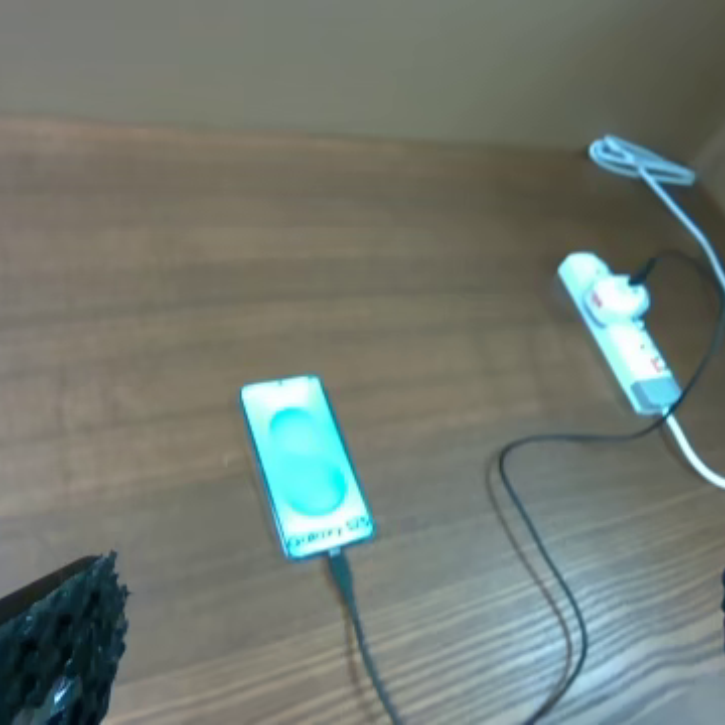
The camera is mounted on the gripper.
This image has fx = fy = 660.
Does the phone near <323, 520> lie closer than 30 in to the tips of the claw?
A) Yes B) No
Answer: A
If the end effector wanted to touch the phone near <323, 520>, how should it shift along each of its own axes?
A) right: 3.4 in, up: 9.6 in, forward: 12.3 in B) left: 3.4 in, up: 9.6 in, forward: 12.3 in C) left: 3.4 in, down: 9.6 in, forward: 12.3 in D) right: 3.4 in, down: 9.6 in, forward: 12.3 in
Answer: C
